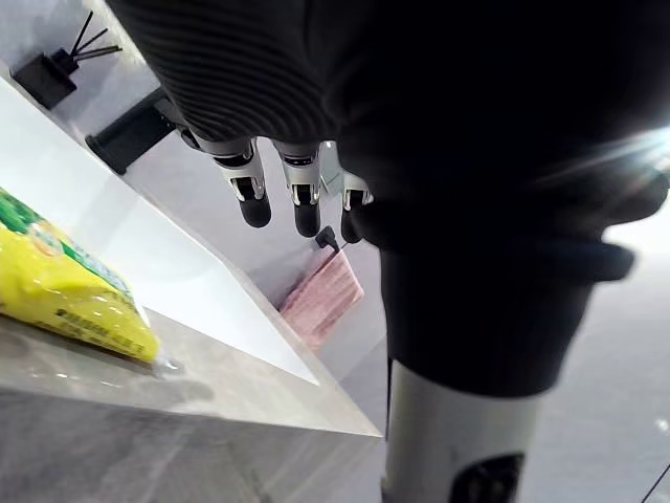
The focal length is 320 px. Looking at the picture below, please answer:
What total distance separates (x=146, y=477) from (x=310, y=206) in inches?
6.29

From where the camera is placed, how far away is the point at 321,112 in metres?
0.076

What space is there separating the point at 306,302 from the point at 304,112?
0.998 metres

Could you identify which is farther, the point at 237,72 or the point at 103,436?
the point at 103,436

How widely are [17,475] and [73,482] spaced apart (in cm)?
2.4

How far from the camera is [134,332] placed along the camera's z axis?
148mm

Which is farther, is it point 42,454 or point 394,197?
point 42,454

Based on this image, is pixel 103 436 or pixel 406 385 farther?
pixel 103 436

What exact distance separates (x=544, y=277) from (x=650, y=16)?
0.119 ft

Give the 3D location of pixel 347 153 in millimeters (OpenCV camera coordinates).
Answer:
(1, -21, 61)

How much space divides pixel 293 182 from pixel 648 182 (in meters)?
0.137

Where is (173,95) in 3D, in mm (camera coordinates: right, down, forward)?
(-45, -44, 84)

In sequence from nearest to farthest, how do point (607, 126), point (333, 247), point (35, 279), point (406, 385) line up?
point (607, 126) → point (406, 385) → point (35, 279) → point (333, 247)

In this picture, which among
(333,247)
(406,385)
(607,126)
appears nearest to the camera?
(607,126)

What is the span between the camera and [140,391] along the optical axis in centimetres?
14.0

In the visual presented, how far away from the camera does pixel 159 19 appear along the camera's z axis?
60mm

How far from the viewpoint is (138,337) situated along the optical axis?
0.150m

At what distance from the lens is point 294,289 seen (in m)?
1.005

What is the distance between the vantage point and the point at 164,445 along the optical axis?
15.6 centimetres

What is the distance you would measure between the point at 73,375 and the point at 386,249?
129mm

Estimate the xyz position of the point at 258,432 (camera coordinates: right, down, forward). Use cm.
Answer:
(-5.9, 11.7, 21.8)

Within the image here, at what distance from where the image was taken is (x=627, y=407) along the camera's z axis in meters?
0.839

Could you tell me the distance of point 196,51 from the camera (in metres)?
0.063
